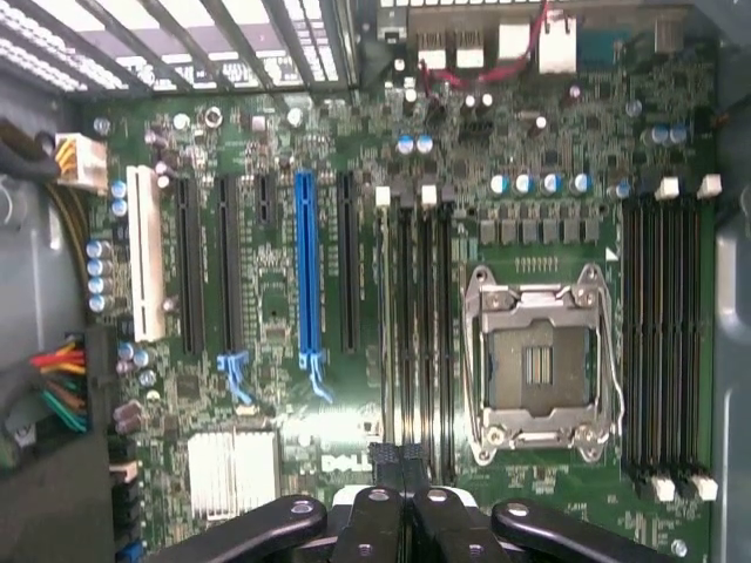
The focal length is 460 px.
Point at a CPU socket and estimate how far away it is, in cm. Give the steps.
Pixel: (541, 378)
Opposite edges: (540, 285), (544, 447)
Size in pixels = sqrt((544 - 540)**2 + (447 - 285)**2) = 162 px
Physical size ~ 8.3 cm
Depth = focal length * physical size / size in pixels = 460 * 8.3 / 162 = 23.6 cm
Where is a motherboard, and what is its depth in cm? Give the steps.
Pixel: (465, 275)
Opposite edges: (90, 289), (712, 298)
Size in pixels = sqrt((712 - 90)**2 + (298 - 289)**2) = 622 px
Physical size ~ 31.9 cm
Depth = focal length * physical size / size in pixels = 460 * 31.9 / 622 = 23.6 cm
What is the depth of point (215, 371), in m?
0.244
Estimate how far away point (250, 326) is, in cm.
24.2
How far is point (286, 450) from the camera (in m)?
0.245
